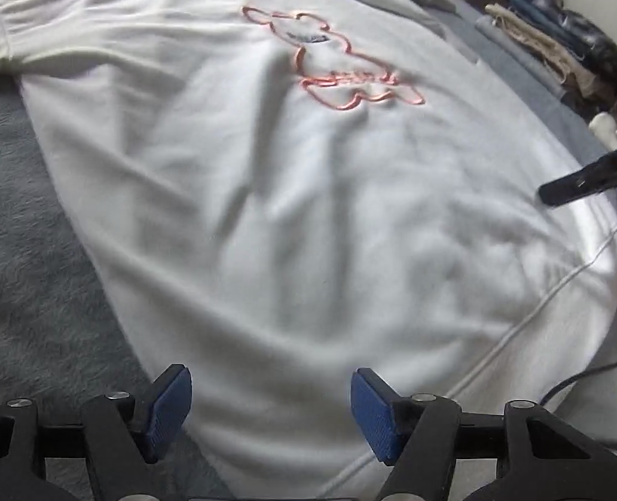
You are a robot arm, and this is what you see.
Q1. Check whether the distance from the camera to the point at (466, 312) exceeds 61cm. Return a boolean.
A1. False

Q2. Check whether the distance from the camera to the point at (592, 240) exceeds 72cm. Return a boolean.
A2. False

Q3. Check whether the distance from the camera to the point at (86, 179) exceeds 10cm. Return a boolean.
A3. True

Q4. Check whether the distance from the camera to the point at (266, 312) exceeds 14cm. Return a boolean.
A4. True

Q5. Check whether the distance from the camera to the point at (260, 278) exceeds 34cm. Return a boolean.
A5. False

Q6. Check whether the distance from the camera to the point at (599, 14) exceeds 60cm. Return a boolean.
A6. True

